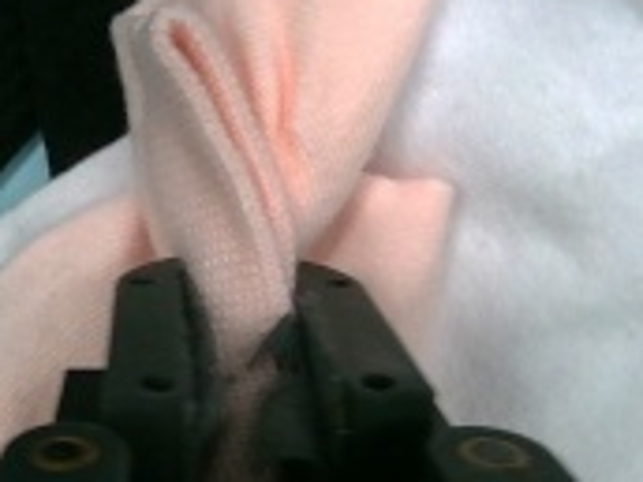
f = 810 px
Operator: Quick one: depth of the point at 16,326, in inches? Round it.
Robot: around 3 in
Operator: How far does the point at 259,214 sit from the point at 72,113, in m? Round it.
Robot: around 0.05 m
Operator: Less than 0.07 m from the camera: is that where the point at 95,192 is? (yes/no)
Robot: no
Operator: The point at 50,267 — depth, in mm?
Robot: around 93 mm
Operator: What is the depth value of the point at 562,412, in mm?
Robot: around 115 mm
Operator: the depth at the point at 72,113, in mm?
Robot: around 116 mm
